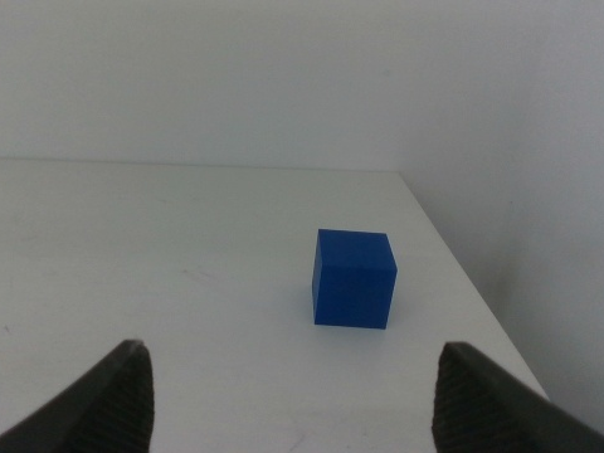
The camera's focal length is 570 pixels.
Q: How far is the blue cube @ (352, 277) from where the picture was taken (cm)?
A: Around 37 centimeters.
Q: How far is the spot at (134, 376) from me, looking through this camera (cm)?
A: Around 10 centimeters.
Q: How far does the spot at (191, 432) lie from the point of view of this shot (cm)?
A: Around 30 centimeters.
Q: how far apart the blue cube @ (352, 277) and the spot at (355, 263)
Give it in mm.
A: Around 9 millimeters.
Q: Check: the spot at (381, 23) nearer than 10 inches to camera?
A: No.
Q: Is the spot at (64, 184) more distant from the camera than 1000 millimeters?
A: No.
